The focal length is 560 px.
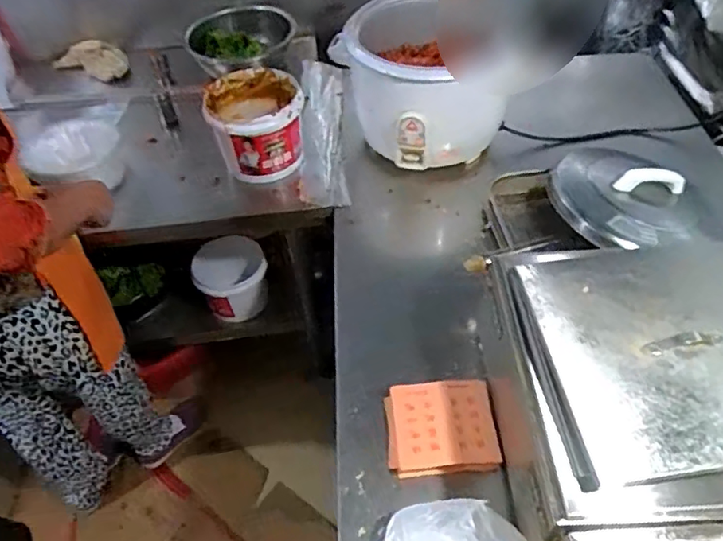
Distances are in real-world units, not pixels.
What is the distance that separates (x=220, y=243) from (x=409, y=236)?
475 mm

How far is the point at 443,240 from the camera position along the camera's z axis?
1096 mm

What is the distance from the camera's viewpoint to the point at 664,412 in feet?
1.829

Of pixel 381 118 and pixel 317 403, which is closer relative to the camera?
pixel 381 118

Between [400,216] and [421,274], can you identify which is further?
[400,216]

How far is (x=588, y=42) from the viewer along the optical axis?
1393 mm

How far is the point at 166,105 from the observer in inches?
42.77

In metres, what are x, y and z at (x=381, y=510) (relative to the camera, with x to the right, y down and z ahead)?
(0.026, 0.303, 0.707)

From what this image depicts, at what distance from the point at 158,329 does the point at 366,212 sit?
0.609m

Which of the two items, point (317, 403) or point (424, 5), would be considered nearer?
point (424, 5)

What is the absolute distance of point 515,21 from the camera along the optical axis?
1.388 metres

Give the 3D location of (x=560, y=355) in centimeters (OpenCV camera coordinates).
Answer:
(21.4, 9.1, 60.3)

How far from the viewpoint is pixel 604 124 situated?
48.83 inches

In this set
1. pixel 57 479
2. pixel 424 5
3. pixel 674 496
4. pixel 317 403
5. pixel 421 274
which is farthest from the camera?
pixel 317 403

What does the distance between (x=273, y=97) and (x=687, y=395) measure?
846 millimetres

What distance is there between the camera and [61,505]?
4.110ft

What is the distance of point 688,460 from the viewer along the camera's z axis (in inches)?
20.90

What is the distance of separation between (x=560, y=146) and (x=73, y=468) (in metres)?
1.226

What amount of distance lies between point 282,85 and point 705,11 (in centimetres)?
87.8

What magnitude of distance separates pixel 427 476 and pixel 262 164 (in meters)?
0.601

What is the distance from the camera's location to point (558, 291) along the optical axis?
25.72 inches

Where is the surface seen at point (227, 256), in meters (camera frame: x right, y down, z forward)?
(-0.319, -0.033, 1.330)

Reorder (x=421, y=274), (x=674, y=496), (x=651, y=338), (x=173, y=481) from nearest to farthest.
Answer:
(x=674, y=496) → (x=651, y=338) → (x=421, y=274) → (x=173, y=481)
